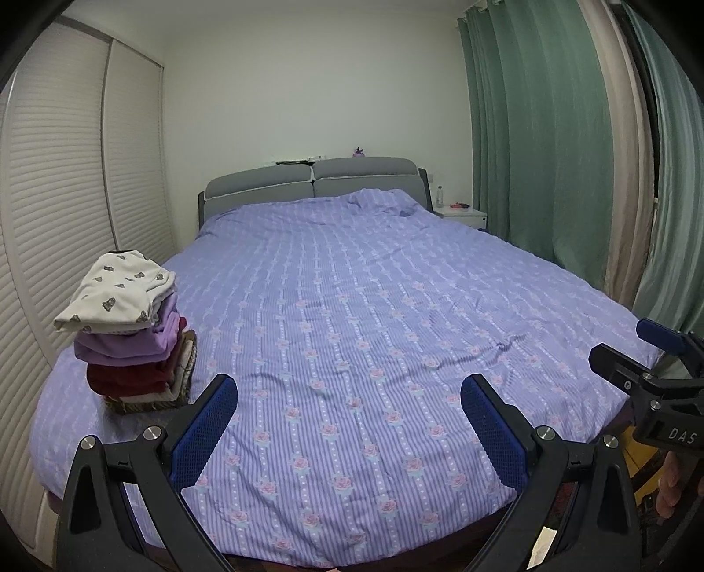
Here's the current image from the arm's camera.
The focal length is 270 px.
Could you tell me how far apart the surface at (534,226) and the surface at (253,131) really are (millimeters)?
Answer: 2415 millimeters.
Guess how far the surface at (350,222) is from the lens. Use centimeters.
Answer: 143.2 centimeters.
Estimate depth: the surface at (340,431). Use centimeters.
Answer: 36.8 centimeters.
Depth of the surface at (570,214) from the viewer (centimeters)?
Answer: 124.4 centimeters.
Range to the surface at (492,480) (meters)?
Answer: 0.285 meters.
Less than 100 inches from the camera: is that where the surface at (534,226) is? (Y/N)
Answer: Y.
